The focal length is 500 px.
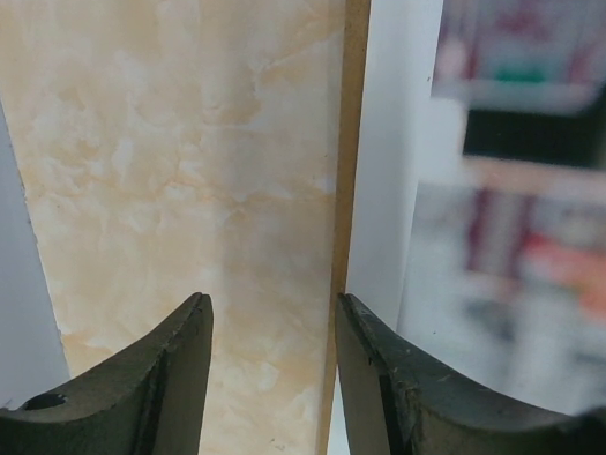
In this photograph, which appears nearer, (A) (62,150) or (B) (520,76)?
(B) (520,76)

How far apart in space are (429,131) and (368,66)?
0.023 metres

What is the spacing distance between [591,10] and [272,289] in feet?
0.366

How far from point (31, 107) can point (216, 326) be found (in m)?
0.106

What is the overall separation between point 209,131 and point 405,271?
0.073m

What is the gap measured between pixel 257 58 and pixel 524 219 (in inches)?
3.28

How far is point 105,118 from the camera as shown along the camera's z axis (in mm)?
169

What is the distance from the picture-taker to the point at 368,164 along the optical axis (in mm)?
139

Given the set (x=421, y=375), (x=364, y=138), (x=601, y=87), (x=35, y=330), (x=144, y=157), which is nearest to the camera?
(x=421, y=375)

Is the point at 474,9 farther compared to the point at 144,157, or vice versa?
the point at 144,157

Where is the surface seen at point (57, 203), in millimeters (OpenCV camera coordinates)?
(-97, -9, 191)

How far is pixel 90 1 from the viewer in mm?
157

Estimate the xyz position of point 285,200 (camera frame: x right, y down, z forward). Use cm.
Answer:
(-0.5, -0.8, 15.2)

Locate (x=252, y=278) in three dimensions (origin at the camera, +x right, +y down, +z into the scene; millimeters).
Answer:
(-17, 17, 166)

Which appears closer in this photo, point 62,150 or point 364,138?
point 364,138

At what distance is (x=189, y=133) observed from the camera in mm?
158

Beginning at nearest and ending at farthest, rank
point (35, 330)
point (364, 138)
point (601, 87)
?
point (601, 87) → point (364, 138) → point (35, 330)

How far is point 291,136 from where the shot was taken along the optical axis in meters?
0.145

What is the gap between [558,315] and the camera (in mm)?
132

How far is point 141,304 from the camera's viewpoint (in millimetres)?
190

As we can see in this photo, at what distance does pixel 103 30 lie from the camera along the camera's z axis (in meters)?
0.159

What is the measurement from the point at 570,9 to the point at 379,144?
51mm

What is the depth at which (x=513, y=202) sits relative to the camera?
128 mm
